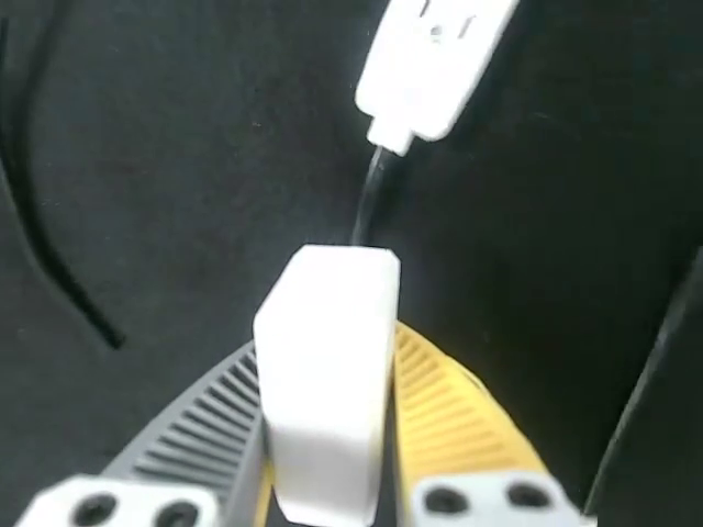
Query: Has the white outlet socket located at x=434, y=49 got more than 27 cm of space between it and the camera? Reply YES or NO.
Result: NO
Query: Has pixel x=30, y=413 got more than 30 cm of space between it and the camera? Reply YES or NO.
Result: NO
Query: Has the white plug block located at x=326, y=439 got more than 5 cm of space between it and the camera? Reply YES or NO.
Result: YES
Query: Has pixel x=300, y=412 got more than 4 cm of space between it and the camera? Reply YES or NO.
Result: YES
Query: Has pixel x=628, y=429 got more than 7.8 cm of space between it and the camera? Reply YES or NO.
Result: YES
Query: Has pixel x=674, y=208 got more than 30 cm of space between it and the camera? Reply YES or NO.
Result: NO
